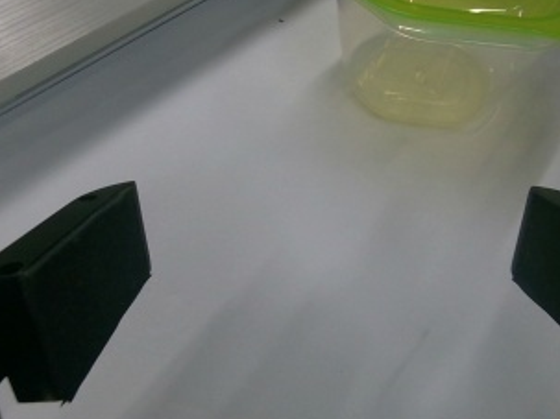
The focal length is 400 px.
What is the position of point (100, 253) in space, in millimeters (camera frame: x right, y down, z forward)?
(-34, 8, 78)

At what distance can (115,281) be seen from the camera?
8.1cm

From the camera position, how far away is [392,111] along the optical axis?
0.603 feet

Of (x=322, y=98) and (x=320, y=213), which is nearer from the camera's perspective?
(x=320, y=213)

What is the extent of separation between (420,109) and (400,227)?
0.216 ft

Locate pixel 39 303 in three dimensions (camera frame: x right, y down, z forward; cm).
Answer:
(-3.7, 1.5, 6.5)

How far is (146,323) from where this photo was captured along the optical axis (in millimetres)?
135

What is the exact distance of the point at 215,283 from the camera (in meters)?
0.142

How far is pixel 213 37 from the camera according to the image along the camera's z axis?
0.213 metres

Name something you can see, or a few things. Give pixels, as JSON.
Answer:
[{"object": "container", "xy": [457, 45]}]

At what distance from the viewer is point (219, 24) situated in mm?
218

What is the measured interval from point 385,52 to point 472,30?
84 mm

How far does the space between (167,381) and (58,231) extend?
72 millimetres

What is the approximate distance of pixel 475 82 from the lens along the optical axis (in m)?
0.194

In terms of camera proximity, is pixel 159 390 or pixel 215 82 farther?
pixel 215 82

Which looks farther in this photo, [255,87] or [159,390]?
[255,87]

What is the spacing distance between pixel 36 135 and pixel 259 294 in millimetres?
122

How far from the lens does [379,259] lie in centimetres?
14.6
